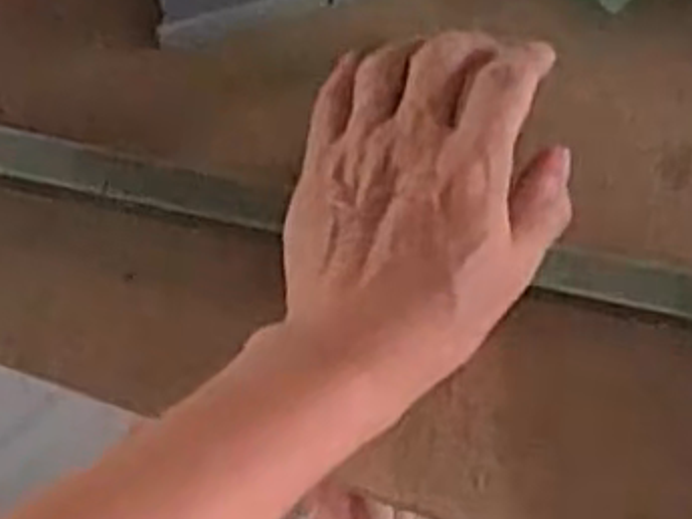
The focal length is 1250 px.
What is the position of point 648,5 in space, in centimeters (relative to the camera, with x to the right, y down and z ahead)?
(11.5, -9.7, 47.6)

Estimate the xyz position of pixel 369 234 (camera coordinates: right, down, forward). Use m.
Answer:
(0.007, -0.008, 0.406)

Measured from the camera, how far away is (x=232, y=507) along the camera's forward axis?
35.4cm

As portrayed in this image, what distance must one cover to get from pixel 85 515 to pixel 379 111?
170 mm

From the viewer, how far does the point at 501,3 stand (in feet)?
1.564

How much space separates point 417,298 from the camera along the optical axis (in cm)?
39.5

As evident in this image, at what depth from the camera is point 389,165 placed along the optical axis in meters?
0.410

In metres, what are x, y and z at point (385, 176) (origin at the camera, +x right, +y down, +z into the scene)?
(0.013, -0.027, 0.409)

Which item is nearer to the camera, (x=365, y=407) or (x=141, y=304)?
(x=365, y=407)

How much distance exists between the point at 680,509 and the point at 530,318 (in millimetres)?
81

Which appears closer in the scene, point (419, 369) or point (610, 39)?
point (419, 369)

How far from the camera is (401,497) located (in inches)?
16.80

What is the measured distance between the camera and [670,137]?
0.468m

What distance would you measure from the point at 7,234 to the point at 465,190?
0.544 ft

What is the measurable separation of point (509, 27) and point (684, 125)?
0.075 meters

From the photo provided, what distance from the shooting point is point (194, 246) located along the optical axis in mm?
463

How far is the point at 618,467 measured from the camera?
42.6cm

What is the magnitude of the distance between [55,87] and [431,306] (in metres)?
0.178

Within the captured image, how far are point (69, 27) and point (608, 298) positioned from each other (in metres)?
0.226

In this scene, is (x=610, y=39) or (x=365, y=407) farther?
(x=610, y=39)

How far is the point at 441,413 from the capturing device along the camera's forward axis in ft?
1.419
